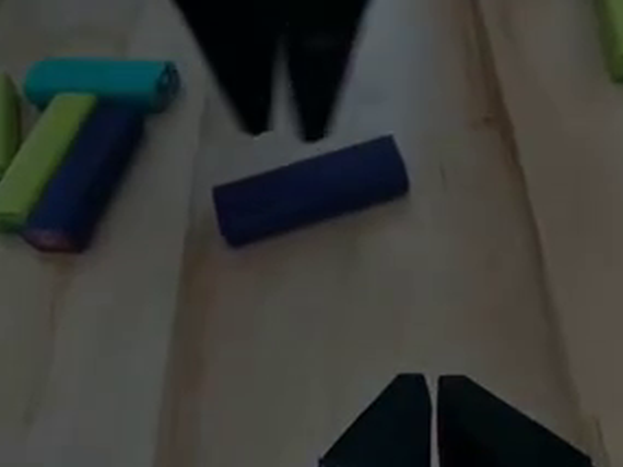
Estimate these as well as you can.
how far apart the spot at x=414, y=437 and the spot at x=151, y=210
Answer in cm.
Around 24.2 centimetres.

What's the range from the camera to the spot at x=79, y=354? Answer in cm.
Estimated at 26.4 centimetres.

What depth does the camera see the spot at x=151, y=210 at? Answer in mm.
Depth: 305 millimetres.

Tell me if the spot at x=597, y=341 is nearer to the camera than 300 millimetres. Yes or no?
yes

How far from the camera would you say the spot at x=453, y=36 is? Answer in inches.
It's about 13.4 inches away.

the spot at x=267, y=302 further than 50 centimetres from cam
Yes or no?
no

